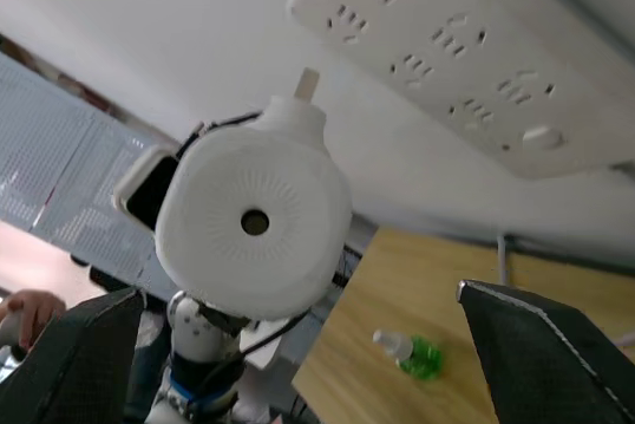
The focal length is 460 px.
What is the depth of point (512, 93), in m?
0.25
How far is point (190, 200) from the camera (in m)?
0.12
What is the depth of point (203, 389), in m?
0.41
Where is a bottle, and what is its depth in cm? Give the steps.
Pixel: (418, 357)
Edges: (375, 335), (440, 368)
Size in the image = √((440 - 375)² + (368 - 335)²) = 73 px
Real size ≈ 8.8 cm
Distance from the camera = focal length × real size / size in the image = 460 × 8.8 / 73 = 55.5 cm
